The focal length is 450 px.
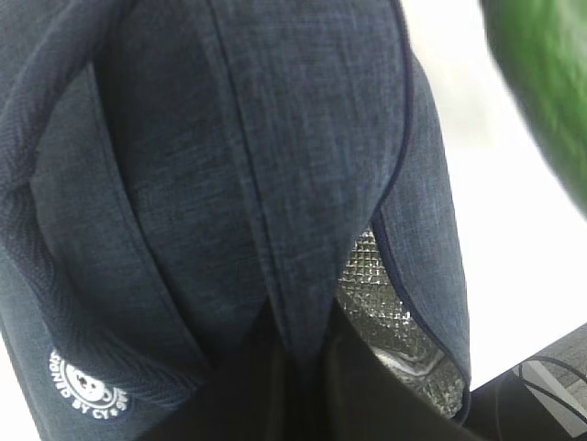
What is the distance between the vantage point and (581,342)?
133.9cm

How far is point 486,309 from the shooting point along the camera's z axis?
349mm

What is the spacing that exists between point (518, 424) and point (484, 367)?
348 mm

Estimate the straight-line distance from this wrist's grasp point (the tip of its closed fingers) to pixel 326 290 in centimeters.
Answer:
3.1

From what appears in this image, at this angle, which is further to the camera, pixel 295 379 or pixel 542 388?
pixel 542 388

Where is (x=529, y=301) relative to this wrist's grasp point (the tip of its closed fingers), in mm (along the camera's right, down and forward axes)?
(183, 41, 239)

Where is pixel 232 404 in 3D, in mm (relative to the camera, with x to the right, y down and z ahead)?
(-9, 31, 70)

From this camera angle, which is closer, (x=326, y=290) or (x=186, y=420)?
(x=186, y=420)

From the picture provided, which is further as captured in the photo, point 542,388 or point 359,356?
point 542,388

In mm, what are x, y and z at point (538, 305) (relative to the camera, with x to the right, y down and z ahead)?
(195, 80, 363)

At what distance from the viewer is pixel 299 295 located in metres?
0.092

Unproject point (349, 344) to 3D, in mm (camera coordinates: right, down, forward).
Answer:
(11, 27, 89)

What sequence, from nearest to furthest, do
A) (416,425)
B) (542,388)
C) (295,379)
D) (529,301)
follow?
(416,425), (295,379), (529,301), (542,388)

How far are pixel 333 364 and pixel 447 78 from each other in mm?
251

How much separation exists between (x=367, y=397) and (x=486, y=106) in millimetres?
272

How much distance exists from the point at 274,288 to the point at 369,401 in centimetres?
2.9

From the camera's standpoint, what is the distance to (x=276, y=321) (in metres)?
0.096

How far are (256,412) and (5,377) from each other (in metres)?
0.231

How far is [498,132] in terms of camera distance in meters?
0.307

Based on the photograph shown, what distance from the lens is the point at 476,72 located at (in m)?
0.293

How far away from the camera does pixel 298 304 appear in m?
0.092

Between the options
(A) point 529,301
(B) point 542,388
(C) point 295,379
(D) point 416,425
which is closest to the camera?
(D) point 416,425

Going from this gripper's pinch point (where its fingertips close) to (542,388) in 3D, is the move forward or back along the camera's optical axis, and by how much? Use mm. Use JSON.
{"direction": "forward", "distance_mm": 561}

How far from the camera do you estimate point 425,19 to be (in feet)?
0.897

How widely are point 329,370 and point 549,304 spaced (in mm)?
350

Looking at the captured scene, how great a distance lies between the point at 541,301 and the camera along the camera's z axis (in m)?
0.361
